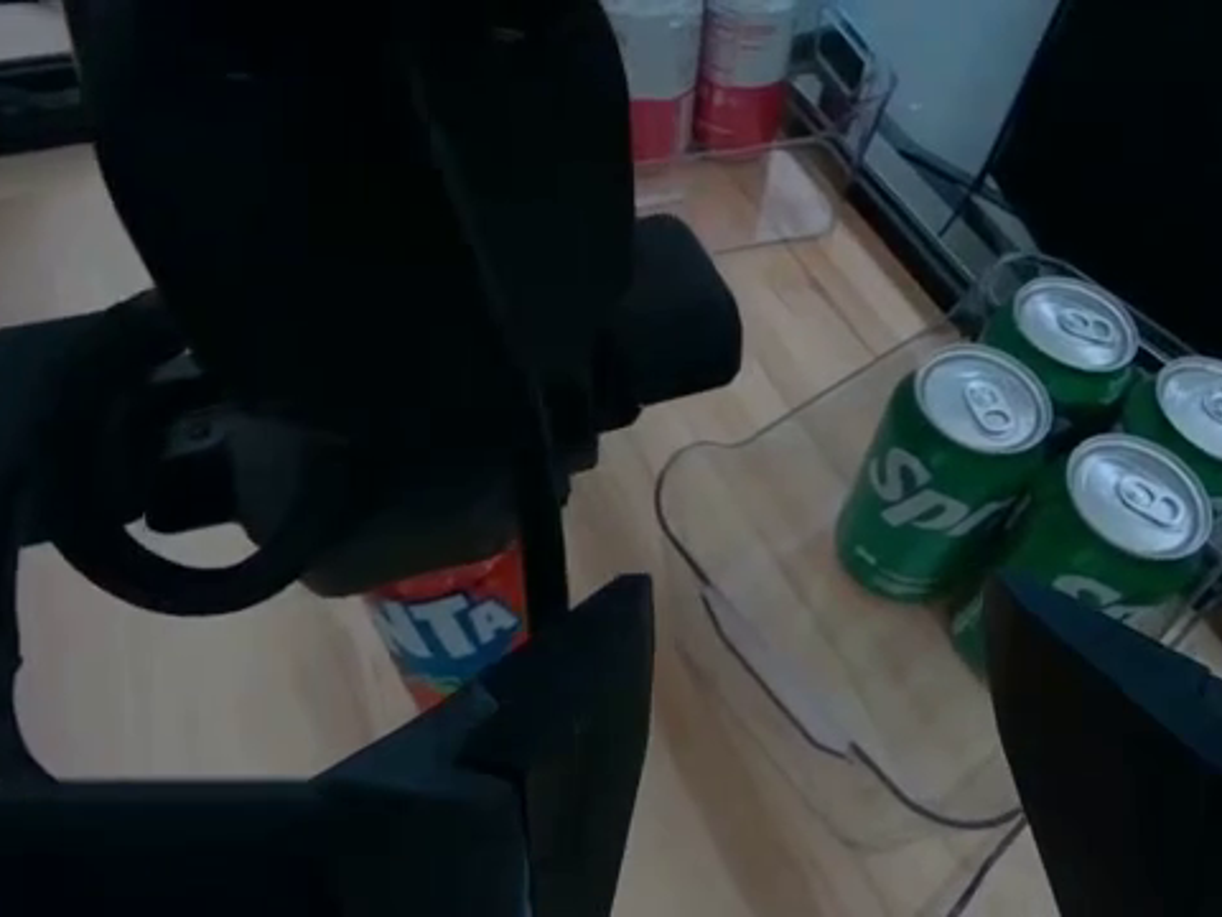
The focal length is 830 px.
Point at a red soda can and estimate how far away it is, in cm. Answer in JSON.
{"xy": [724, 118], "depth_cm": 56.3}
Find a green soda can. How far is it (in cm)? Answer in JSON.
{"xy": [1113, 526], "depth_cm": 29.5}
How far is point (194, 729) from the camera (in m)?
0.341
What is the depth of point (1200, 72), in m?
1.320
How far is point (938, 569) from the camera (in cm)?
37.6
